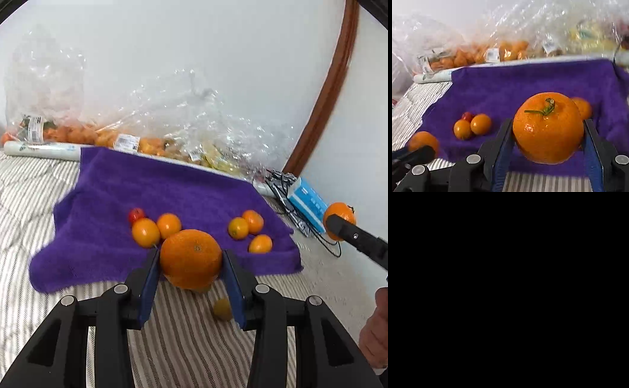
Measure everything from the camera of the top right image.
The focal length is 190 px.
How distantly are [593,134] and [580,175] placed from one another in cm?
13.8

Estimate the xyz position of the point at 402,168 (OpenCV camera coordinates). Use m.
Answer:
(-0.111, 0.074, 0.157)

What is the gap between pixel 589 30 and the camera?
0.355 meters

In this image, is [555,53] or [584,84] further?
[555,53]

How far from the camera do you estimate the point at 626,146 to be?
17.7cm

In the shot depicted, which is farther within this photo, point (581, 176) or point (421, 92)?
point (421, 92)

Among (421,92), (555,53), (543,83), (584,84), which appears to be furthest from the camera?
(421,92)

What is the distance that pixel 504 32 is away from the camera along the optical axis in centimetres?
48.1

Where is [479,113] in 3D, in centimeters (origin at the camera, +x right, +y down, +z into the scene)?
(-6.0, 3.3, 35.3)

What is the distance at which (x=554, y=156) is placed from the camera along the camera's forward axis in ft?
0.327

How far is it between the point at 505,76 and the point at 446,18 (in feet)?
1.096

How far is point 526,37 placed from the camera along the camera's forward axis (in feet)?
1.535

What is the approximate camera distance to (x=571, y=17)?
0.387 meters

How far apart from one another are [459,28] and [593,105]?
18.98 inches

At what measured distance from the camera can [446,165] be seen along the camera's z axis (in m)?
0.286

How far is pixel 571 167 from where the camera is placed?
0.203 m

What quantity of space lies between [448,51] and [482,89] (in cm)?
24.4

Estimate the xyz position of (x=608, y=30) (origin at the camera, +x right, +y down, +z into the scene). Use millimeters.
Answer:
(186, -125, 310)

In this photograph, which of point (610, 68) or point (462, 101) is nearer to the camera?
point (610, 68)

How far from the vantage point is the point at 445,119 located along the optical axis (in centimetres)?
34.3

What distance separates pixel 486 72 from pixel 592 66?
0.744ft

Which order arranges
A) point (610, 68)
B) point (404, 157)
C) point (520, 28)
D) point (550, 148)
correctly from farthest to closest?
1. point (520, 28)
2. point (610, 68)
3. point (404, 157)
4. point (550, 148)

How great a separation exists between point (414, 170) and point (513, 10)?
1.474 ft
